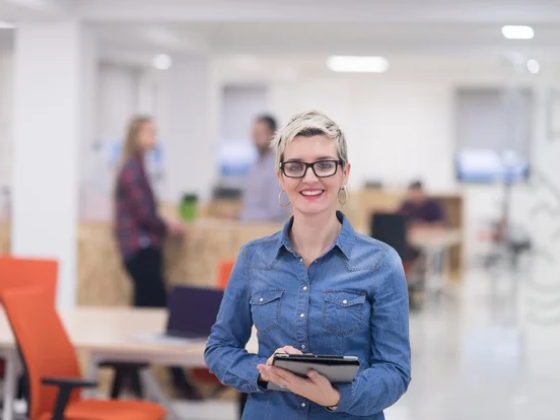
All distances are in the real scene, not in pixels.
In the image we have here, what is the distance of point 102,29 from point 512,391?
5.08 meters

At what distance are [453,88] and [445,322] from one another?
831cm

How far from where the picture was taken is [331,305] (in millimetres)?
2361

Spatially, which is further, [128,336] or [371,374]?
[128,336]

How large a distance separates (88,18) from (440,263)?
722 cm

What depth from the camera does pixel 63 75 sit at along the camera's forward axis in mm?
7567

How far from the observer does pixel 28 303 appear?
168 inches

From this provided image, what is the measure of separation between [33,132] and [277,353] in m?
5.75

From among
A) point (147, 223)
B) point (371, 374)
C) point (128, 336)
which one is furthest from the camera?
point (147, 223)

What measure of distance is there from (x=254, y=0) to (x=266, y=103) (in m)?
11.1

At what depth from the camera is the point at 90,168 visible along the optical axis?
7.85 m

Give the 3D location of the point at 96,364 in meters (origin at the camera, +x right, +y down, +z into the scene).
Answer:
(-0.86, 0.73, 4.65)

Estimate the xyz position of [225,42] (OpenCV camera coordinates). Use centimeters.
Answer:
(-65, -200, 1182)

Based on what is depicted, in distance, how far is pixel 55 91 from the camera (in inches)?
298

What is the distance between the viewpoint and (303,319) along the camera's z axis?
2.37 m

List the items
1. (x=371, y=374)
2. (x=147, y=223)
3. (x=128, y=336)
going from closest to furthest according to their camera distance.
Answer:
(x=371, y=374)
(x=128, y=336)
(x=147, y=223)

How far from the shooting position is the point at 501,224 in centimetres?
1125

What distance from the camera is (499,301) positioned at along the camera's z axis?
39.8ft

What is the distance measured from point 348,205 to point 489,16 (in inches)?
143

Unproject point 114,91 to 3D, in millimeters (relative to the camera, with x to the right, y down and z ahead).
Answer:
(-2561, -1825, 15274)

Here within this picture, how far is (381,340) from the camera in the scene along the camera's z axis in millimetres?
2360

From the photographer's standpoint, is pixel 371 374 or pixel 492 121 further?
pixel 492 121

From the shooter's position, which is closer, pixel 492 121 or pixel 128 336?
pixel 128 336
